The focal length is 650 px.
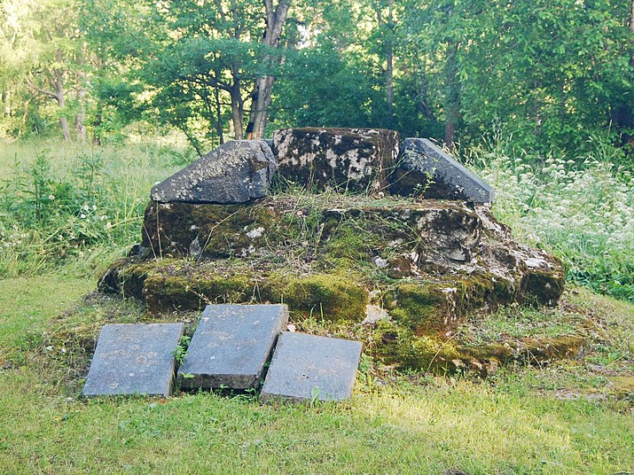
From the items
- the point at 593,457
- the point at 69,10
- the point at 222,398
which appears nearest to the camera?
the point at 593,457

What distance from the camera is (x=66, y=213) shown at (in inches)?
361

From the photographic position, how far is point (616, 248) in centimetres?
798

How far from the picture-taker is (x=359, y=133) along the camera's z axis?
588 cm

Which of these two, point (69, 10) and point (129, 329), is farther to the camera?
point (69, 10)

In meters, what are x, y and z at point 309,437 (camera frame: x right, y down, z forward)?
(-0.04, 1.05, 3.43)

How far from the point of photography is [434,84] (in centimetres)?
1922

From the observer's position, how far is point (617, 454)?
10.8 feet

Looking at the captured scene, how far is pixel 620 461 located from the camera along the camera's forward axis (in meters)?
3.24

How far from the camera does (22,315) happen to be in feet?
20.4

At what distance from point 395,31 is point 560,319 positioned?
1588 cm

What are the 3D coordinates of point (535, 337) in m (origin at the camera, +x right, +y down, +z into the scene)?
(1.60, 0.73, 4.75)

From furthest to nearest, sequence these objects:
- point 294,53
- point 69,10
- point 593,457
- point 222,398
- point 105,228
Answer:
point 69,10 > point 294,53 > point 105,228 > point 222,398 > point 593,457

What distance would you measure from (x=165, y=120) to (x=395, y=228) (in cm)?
1411

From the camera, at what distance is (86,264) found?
8.34 m

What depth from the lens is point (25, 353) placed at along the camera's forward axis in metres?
4.87

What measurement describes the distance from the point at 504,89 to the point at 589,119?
214 centimetres

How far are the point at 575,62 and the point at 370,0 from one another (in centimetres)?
749

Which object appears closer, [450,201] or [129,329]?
[129,329]

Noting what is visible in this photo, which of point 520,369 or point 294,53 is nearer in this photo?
point 520,369

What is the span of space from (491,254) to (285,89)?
15110mm

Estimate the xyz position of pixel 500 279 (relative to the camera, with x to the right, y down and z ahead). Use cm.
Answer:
(148, 34, 522)

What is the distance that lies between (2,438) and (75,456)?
0.53 m
